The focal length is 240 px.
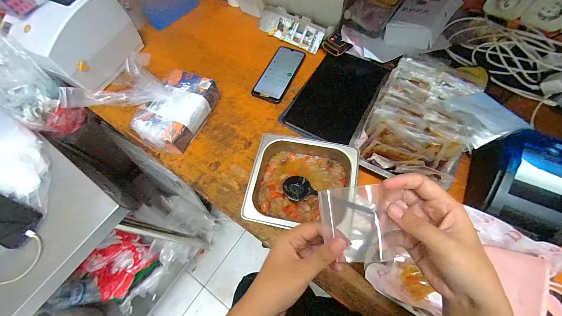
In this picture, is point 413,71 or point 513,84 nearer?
point 413,71

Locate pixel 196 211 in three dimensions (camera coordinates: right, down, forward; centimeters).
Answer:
(-37.4, 23.6, 107.5)

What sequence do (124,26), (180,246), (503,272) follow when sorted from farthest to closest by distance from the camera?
(180,246)
(124,26)
(503,272)

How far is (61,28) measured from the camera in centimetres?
52.8

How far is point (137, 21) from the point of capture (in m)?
0.744

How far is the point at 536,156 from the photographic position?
1.306 feet

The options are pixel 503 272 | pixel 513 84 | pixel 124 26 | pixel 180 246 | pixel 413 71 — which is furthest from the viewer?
pixel 180 246

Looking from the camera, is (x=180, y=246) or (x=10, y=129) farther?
(x=180, y=246)

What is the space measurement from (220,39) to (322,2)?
0.308 metres

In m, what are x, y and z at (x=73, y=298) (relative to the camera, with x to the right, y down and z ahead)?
(-0.754, 0.514, 0.883)

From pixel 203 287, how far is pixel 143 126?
106.4 centimetres

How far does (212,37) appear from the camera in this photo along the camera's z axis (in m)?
0.733

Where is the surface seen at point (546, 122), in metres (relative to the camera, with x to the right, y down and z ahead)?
(0.603, -0.082, 0.550)

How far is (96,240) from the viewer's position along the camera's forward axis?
1.635 ft

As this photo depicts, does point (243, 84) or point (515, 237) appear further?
point (243, 84)

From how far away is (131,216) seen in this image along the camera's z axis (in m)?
1.018

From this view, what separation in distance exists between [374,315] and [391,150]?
27.6 cm

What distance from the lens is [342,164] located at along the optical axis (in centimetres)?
44.3

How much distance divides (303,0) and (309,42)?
104mm

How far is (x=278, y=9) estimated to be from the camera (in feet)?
2.217

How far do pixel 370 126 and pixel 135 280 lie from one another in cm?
102.3

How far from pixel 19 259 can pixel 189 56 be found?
0.590 metres

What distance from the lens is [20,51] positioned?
52.2 cm
